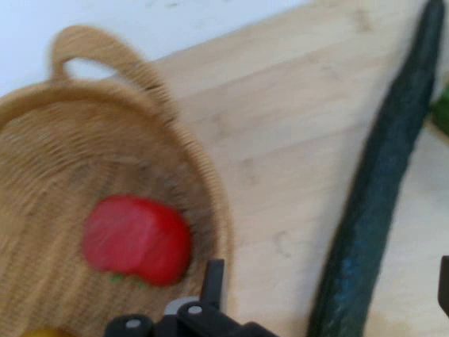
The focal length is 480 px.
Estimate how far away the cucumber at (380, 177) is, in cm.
33.7
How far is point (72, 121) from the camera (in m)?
0.411
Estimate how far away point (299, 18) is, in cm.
41.8
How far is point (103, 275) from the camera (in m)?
0.408
